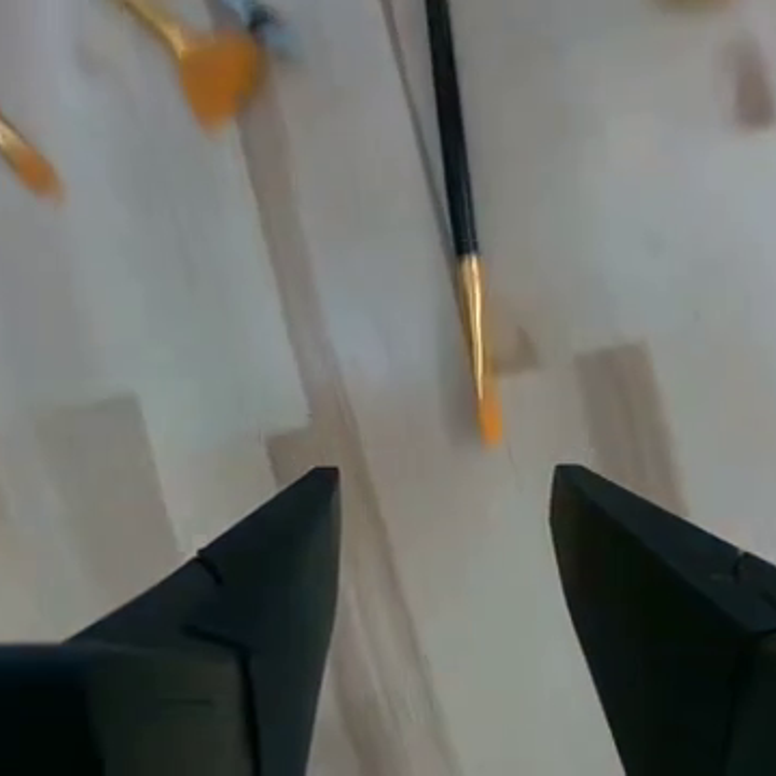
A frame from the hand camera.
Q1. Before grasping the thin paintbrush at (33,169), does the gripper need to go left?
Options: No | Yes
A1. Yes

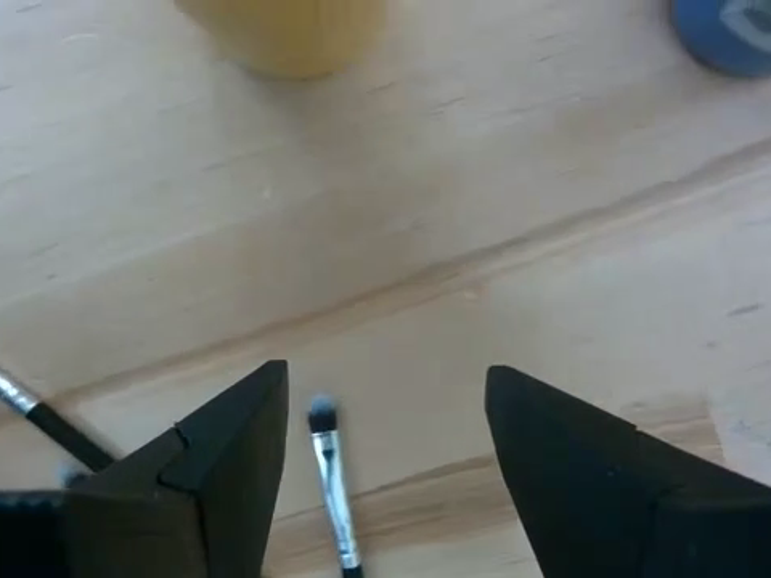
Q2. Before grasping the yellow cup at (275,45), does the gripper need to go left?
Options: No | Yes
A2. Yes

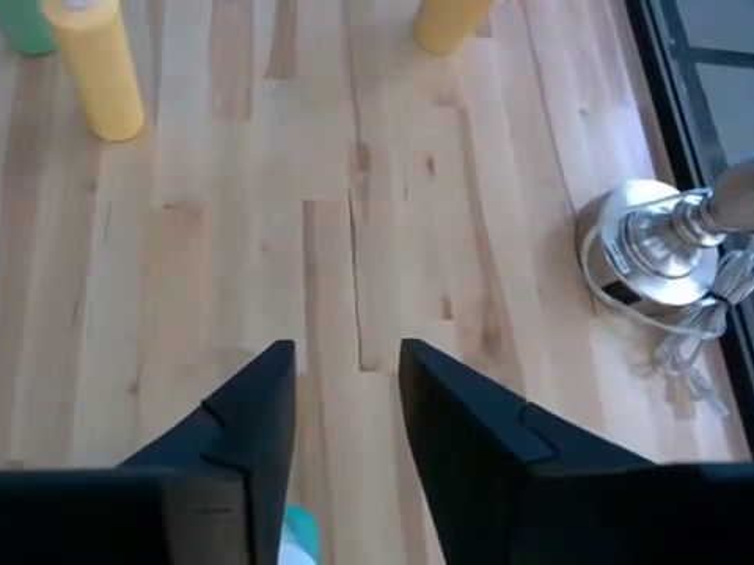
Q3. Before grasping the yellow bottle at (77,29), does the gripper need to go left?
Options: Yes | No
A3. Yes

